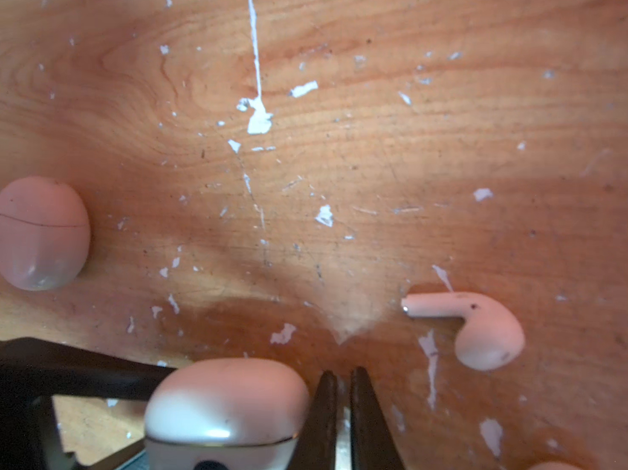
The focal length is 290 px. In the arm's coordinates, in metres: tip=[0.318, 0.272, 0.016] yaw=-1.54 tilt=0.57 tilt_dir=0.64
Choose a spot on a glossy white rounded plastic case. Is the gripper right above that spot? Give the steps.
Glossy white rounded plastic case: pixel (227, 398)
Spot straight below the gripper: (350, 380)
Gap right in the image ≈ -0.028 m
Gap up in the image ≈ 0.003 m
Image right, in the arm's axes = (cos(yaw), sin(yaw)) = (cos(-1.54), sin(-1.54)) = (0.031, -1.000)
Image up, in the arm's axes = (-sin(yaw), cos(yaw)) = (1.000, 0.031)
Move = gap right * image right + gap up * image up = -0.028 * (0.031, -1.000) + 0.003 * (1.000, 0.031) = (0.002, 0.028) m
Goal = tip + move = (0.318, 0.272) + (0.002, 0.028) = (0.320, 0.300) m
Distance to move = sqrt(0.002^2 + 0.028^2) = 0.028 m
Lined up (within 0.02 m)? 0.028 >= 0.02, so no
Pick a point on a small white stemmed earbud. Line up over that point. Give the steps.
Small white stemmed earbud: pixel (476, 328)
Spot straight below the gripper: (350, 380)
Gap right in the image ≈ 0.038 m
Gap up in the image ≈ 0.025 m
Image right, in the arm's axes = (cos(yaw), sin(yaw)) = (cos(-1.54), sin(-1.54)) = (0.031, -1.000)
Image up, in the arm's axes = (-sin(yaw), cos(yaw)) = (1.000, 0.031)
Move = gap right * image right + gap up * image up = 0.038 * (0.031, -1.000) + 0.025 * (1.000, 0.031) = (0.026, -0.037) m
Goal = tip + move = (0.318, 0.272) + (0.026, -0.037) = (0.344, 0.235) m
Distance to move = sqrt(0.026^2 + (-0.037)^2) = 0.045 m
Lined up to begin with (within 0.02 m)? 0.045 >= 0.02, so no
